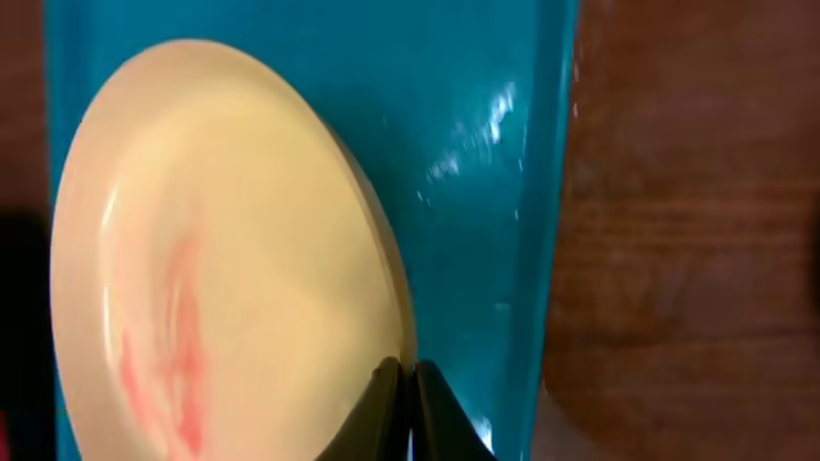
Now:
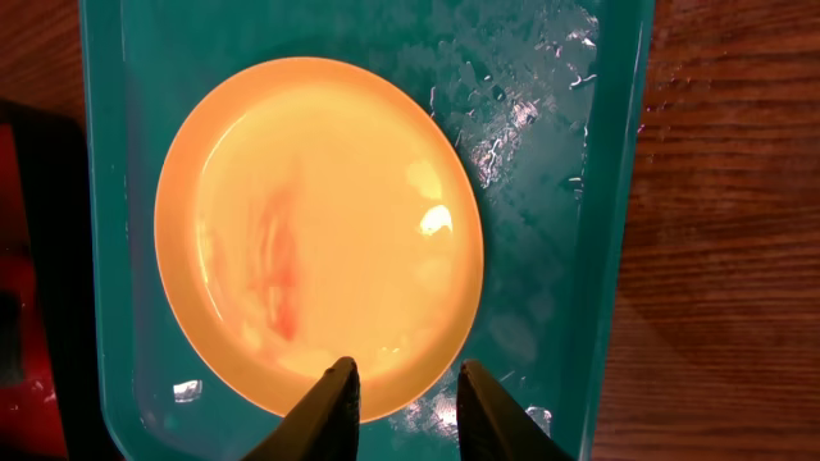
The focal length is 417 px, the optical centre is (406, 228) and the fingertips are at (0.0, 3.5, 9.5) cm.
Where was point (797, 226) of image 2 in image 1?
[666, 342]
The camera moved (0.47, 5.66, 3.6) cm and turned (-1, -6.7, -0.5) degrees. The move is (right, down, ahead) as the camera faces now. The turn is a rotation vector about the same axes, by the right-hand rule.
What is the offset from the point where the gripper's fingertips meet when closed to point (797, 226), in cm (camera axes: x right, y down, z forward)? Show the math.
In image 1: (666, 342)
Lens distortion: small
With the camera's turn undone = (666, 342) rotated by (1, 6.7, 0.5) degrees = (737, 346)
Disparity in y = 346 − 226 = 120 px
Pixels from centre = 346 − 228 = 118 px
Depth = (focal length × move down − pixels from centre × move ahead) / disparity = (417 × 5.66 − 118 × 3.6) / 120 = (2360.22 − 424.8) / 120 = 1935.42 / 120 = 16.1 cm
Right of the camera ≈ 15.3 cm
Down from the camera ≈ -0.1 cm
Offset = (right, down, depth) − fingertips = (15.3, -0.1, 16.1) − (0.0, 3.5, 9.5) = (15.3, -3.6, 6.6) cm
Between the fingers? no
